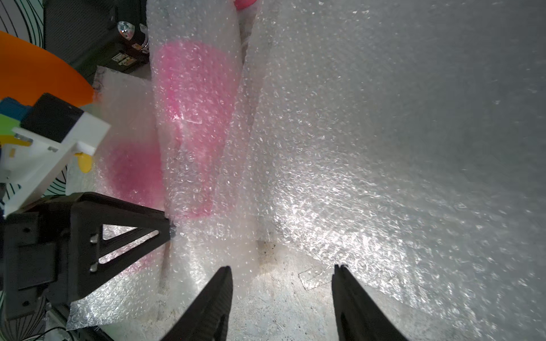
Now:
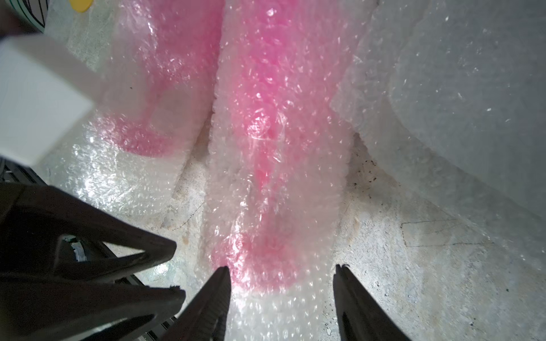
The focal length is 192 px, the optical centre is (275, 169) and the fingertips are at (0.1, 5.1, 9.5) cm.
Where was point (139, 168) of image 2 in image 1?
[125, 284]
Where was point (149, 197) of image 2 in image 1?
[137, 302]
